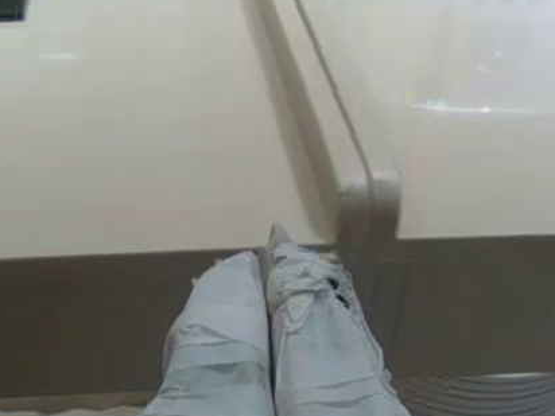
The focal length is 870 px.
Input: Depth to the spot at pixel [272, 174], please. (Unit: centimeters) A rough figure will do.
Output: about 46 cm
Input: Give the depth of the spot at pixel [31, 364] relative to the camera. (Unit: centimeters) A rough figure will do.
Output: about 43 cm
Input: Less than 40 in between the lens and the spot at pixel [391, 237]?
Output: yes
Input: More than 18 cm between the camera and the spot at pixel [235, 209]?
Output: yes
